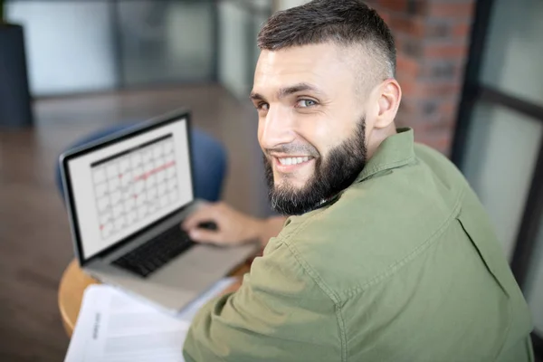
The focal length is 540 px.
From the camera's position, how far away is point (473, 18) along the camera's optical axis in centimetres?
219

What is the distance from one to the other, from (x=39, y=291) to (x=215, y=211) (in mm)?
1401

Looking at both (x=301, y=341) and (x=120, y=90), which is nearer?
(x=301, y=341)

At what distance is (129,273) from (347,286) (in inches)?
28.3

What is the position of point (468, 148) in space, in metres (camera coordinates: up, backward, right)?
(0.14, -2.38, 0.87)

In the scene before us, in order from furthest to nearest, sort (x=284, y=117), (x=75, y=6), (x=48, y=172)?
(x=75, y=6)
(x=48, y=172)
(x=284, y=117)

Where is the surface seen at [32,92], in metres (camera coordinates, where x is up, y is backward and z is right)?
(0.83, -5.07, -2.24)

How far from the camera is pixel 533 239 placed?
2.06 metres

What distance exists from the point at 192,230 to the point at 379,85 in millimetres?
736

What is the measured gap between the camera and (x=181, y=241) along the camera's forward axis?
4.99ft

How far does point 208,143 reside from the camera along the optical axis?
2.12 meters

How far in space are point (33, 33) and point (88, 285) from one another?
4.26 metres

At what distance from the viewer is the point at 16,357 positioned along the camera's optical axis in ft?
7.00

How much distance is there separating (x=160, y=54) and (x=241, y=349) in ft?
16.0

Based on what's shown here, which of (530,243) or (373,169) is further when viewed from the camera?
(530,243)

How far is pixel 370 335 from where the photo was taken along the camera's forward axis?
86 cm

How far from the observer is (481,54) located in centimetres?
223

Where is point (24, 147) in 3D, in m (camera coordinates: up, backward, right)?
(0.25, -4.02, -1.83)

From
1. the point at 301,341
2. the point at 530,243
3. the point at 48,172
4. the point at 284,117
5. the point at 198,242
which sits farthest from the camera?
the point at 48,172

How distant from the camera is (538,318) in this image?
2.09 m

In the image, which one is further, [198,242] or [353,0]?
[198,242]

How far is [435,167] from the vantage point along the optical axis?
124 centimetres

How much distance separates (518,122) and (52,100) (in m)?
4.27
